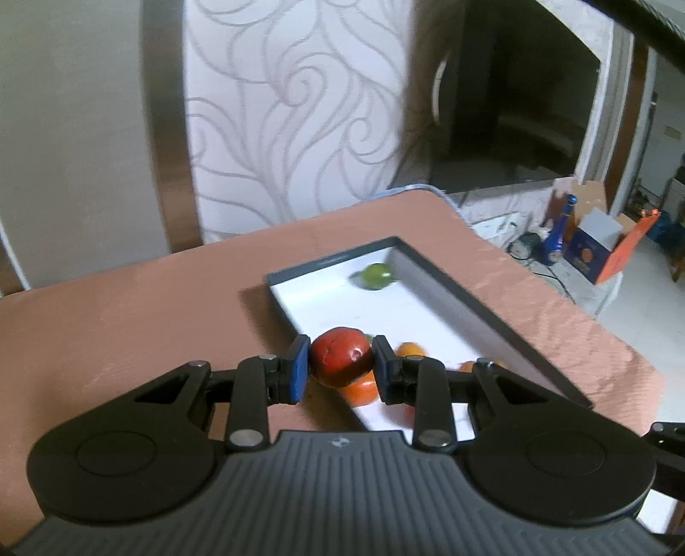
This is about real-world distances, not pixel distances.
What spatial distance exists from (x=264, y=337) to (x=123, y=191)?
0.293 metres

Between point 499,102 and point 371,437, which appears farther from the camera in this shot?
point 499,102

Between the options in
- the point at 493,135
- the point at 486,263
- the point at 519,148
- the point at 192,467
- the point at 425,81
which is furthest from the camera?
the point at 519,148

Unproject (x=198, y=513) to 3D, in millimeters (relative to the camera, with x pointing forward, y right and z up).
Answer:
(38, -24, -41)

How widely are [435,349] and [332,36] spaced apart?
0.497 metres

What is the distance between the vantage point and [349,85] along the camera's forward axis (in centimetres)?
50.2

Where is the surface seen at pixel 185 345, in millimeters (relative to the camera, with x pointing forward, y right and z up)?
(282, -154, -75)

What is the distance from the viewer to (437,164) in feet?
1.981

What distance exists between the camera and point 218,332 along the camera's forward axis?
0.300 m

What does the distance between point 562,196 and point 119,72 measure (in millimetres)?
1687

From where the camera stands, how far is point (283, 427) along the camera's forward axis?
0.229m

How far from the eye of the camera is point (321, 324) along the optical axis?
319mm

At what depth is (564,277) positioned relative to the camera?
1.072 m

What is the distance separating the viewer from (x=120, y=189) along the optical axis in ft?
1.165

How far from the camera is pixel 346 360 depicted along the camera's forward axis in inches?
5.32

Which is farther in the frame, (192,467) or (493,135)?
(493,135)

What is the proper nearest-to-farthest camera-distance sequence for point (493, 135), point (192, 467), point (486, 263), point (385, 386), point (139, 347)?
point (192, 467) < point (385, 386) < point (139, 347) < point (486, 263) < point (493, 135)

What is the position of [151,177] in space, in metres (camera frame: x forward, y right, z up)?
(0.373, -0.263, 0.127)

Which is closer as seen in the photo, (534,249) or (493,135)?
(493,135)

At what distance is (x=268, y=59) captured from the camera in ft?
1.336

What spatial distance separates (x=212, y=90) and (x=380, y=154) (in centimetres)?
35.5

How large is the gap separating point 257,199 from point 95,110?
32.4cm

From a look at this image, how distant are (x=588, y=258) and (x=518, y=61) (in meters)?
0.933
